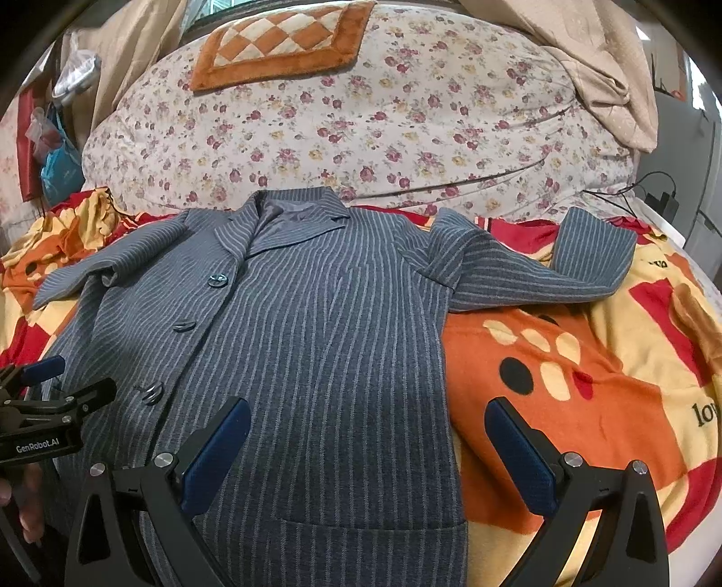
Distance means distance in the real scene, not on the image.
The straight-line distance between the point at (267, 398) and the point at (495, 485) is 15.0 centimetres.
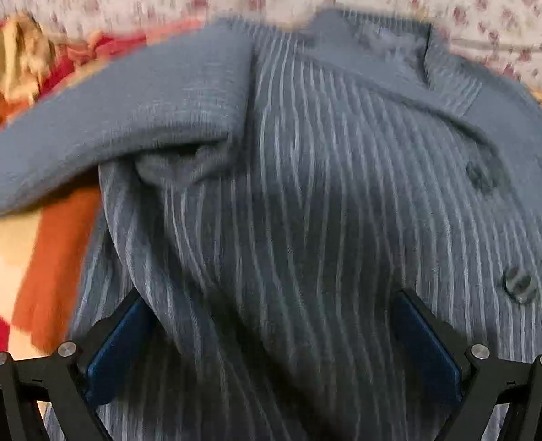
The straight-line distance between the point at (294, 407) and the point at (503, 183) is 16.9 centimetres.
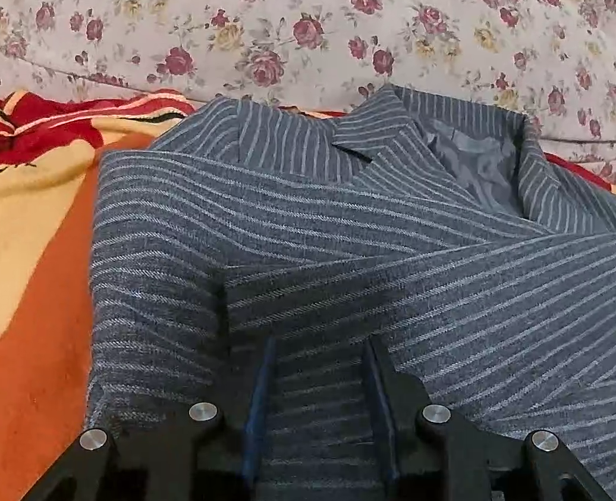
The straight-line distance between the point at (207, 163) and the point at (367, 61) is 18.9 centimetres.
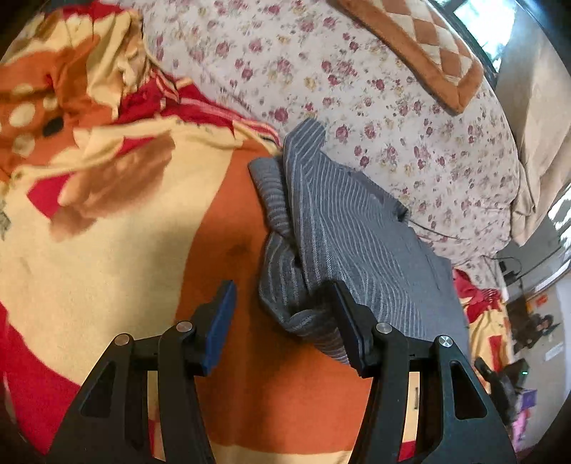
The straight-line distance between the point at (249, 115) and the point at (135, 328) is 33.9 centimetres.
